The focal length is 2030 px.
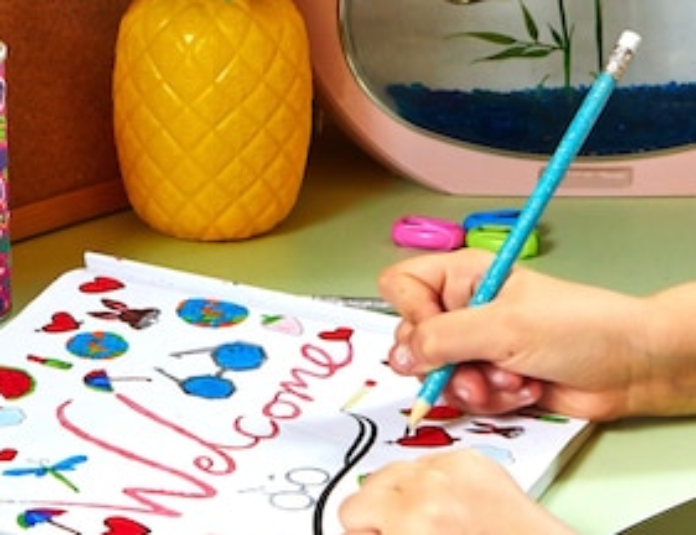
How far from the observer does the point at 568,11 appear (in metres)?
1.12

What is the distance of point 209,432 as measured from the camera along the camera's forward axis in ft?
2.55

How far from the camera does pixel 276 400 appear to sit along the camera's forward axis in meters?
0.81

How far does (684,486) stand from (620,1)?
437 mm

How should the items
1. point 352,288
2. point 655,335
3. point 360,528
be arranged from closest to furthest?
point 360,528
point 655,335
point 352,288

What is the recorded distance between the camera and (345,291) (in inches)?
37.4

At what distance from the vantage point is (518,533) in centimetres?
66

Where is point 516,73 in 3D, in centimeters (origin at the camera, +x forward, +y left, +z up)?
(112, -9, 11)

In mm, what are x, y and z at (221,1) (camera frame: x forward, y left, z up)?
(994, 62, 131)

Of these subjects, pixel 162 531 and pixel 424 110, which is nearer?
pixel 162 531

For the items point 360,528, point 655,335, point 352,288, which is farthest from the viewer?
point 352,288

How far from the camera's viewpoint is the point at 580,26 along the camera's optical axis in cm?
112

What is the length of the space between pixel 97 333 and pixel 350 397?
122mm

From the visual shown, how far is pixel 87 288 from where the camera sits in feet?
2.99

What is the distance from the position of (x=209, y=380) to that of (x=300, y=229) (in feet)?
0.78

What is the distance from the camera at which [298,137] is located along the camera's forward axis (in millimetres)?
1031

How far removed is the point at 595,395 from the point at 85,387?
0.20 meters

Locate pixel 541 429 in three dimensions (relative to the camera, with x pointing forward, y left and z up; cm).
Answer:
(78, -7, -6)

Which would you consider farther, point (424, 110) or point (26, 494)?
point (424, 110)

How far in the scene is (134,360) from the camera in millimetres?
838

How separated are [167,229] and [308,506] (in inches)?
13.3

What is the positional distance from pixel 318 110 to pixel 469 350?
39cm

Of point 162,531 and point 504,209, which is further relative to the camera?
point 504,209
